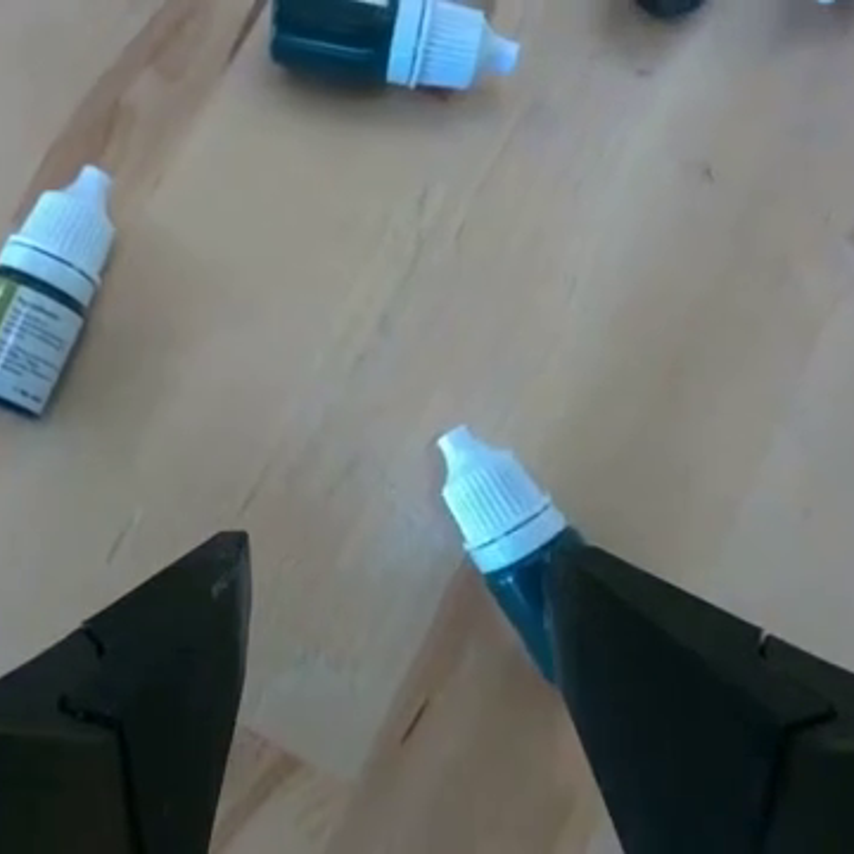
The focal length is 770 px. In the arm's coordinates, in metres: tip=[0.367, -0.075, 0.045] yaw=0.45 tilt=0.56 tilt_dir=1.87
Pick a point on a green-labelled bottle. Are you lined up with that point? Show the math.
Green-labelled bottle: pixel (24, 319)
Going straight down, the gripper lands at: (367, 574)
Offset right in the image: about -0.061 m
Offset up in the image: about 0.043 m
Image right, in the arm's axes = (cos(yaw), sin(yaw)) = (cos(0.45), sin(0.45)) = (0.900, 0.435)
Image up, in the arm's axes = (-sin(yaw), cos(yaw)) = (-0.435, 0.900)
Move = offset right * image right + offset up * image up = -0.061 * (0.900, 0.435) + 0.043 * (-0.435, 0.900) = (-0.074, 0.012) m
Goal = tip + move = (0.367, -0.075) + (-0.074, 0.012) = (0.293, -0.063) m
Distance to move = sqrt((-0.074)^2 + 0.012^2) = 0.075 m
Lined up (within 0.02 m)? 0.075 >= 0.02, so no
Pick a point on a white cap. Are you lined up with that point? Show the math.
White cap: pixel (499, 513)
Going straight down, the gripper lands at: (367, 574)
Offset right in the image: about 0.021 m
Offset up in the image: about 0.011 m
Image right, in the arm's axes = (cos(yaw), sin(yaw)) = (cos(0.45), sin(0.45)) = (0.900, 0.435)
Image up, in the arm's axes = (-sin(yaw), cos(yaw)) = (-0.435, 0.900)
Move = offset right * image right + offset up * image up = 0.021 * (0.900, 0.435) + 0.011 * (-0.435, 0.900) = (0.014, 0.019) m
Goal = tip + move = (0.367, -0.075) + (0.014, 0.019) = (0.381, -0.056) m
Distance to move = sqrt(0.014^2 + 0.019^2) = 0.024 m
Lined up (within 0.02 m)? 0.024 >= 0.02, so no
